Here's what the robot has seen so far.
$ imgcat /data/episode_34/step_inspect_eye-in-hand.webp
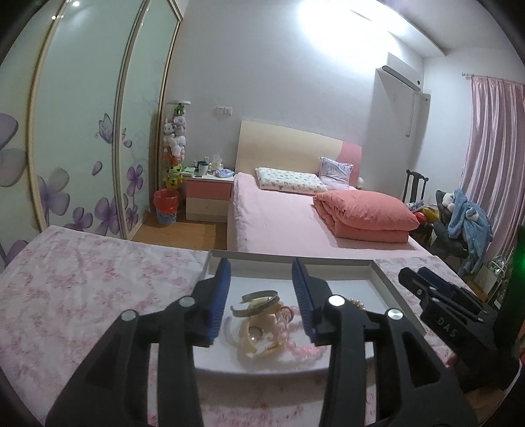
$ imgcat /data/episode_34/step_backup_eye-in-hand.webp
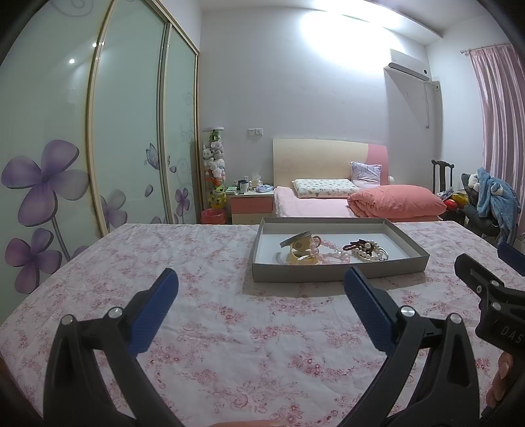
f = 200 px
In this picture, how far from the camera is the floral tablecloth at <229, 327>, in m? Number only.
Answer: 0.21
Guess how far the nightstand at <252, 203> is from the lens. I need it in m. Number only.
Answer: 2.06
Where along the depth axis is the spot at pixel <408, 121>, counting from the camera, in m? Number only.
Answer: 2.02
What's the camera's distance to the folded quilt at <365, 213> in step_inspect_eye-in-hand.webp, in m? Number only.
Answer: 1.11
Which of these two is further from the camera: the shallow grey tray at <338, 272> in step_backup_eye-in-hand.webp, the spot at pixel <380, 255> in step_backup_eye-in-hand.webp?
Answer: spot at pixel <380, 255> in step_backup_eye-in-hand.webp
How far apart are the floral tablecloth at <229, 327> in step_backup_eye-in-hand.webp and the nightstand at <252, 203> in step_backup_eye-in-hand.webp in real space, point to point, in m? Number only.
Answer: 1.86
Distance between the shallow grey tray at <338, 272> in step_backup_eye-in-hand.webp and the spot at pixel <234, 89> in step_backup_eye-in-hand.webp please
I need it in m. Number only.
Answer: 2.36
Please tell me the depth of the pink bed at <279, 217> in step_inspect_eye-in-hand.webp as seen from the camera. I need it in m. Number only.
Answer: 1.31
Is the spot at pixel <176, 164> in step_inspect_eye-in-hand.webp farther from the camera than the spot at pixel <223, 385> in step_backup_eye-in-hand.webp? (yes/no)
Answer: yes
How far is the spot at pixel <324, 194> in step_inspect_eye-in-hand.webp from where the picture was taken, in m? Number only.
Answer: 1.43
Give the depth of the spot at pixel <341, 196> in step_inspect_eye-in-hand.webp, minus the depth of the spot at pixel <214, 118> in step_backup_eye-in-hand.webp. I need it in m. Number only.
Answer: -0.86
